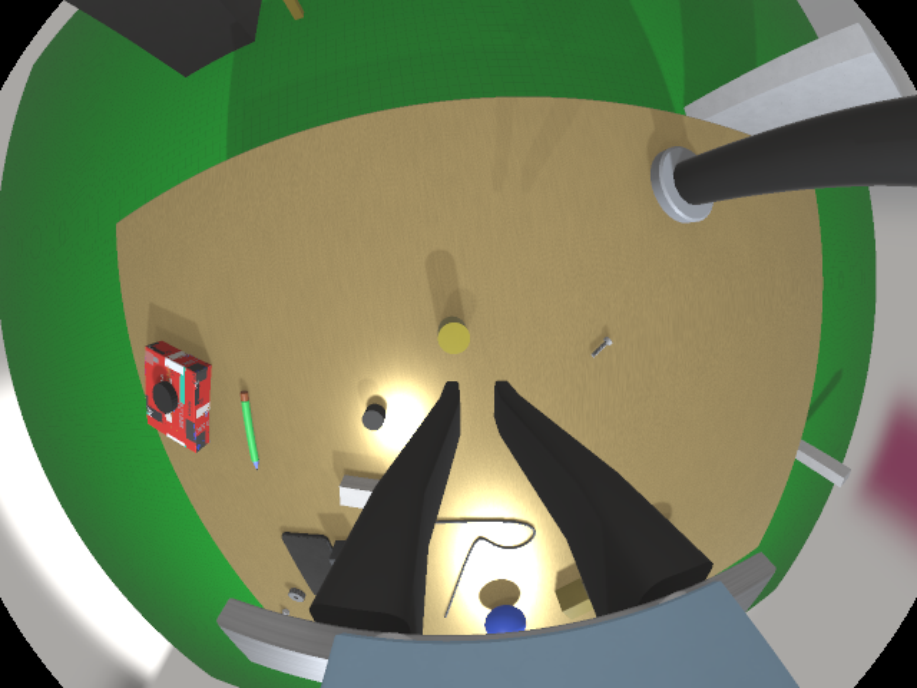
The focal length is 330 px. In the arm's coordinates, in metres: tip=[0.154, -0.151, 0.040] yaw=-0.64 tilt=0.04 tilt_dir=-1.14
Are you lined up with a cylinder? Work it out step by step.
Cylinder: pixel (453, 336)
Going straight down, the gripper lands at: (458, 338)
Offset right in the picture: about -0.005 m
Offset up in the picture: about 0.001 m
Picture right, in the arm's axes = (cos(yaw), sin(yaw)) = (cos(-0.64), sin(-0.64)) = (0.802, -0.597)
Picture up, in the arm's axes = (-sin(yaw), cos(yaw)) = (0.597, 0.802)
Move = offset right * picture right + offset up * picture up = -0.005 * (0.802, -0.597) + 0.001 * (0.597, 0.802) = (-0.003, 0.004) m
Goal = tip + move = (0.154, -0.151) + (-0.003, 0.004) = (0.151, -0.147) m
Distance to move = sqrt((-0.003)^2 + 0.004^2) = 0.005 m
Lined up (within 0.02 m)? 0.005 < 0.02, so yes
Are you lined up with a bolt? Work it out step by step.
Bolt: pixel (601, 347)
Going straight down, the gripper lands at: (458, 338)
Offset right in the picture: about 0.149 m
Offset up in the picture: about -0.020 m
Picture right, in the arm's axes = (cos(yaw), sin(yaw)) = (cos(-0.64), sin(-0.64)) = (0.802, -0.597)
Picture up, in the arm's axes = (-sin(yaw), cos(yaw)) = (0.597, 0.802)
Move = offset right * picture right + offset up * picture up = 0.149 * (0.802, -0.597) + (-0.020) * (0.597, 0.802) = (0.108, -0.105) m
Goal = tip + move = (0.154, -0.151) + (0.108, -0.105) = (0.262, -0.256) m
Distance to move = sqrt(0.108^2 + (-0.105)^2) = 0.151 m
Lined up (within 0.02 m)? 0.151 >= 0.02, so no
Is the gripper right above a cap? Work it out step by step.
Cap: pixel (374, 417)
Going straight down, the gripper lands at: (458, 338)
Offset right in the picture: about -0.081 m
Offset up in the picture: about -0.082 m
Picture right, in the arm's axes = (cos(yaw), sin(yaw)) = (cos(-0.64), sin(-0.64)) = (0.802, -0.597)
Picture up, in the arm's axes = (-sin(yaw), cos(yaw)) = (0.597, 0.802)
Move = offset right * picture right + offset up * picture up = -0.081 * (0.802, -0.597) + (-0.082) * (0.597, 0.802) = (-0.114, -0.017) m
Goal = tip + move = (0.154, -0.151) + (-0.114, -0.017) = (0.040, -0.168) m
Distance to move = sqrt((-0.114)^2 + (-0.017)^2) = 0.115 m
Lined up (within 0.02 m)? 0.115 >= 0.02, so no
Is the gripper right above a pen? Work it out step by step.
Pen: pixel (250, 427)
Going straight down, the gripper lands at: (458, 338)
Offset right in the picture: about -0.237 m
Offset up in the picture: about -0.104 m
Picture right, in the arm's axes = (cos(yaw), sin(yaw)) = (cos(-0.64), sin(-0.64)) = (0.802, -0.597)
Picture up, in the arm's axes = (-sin(yaw), cos(yaw)) = (0.597, 0.802)
Move = offset right * picture right + offset up * picture up = -0.237 * (0.802, -0.597) + (-0.104) * (0.597, 0.802) = (-0.252, 0.058) m
Goal = tip + move = (0.154, -0.151) + (-0.252, 0.058) = (-0.098, -0.093) m
Distance to move = sqrt((-0.252)^2 + 0.058^2) = 0.259 m
Lined up (within 0.02 m)? 0.259 >= 0.02, so no
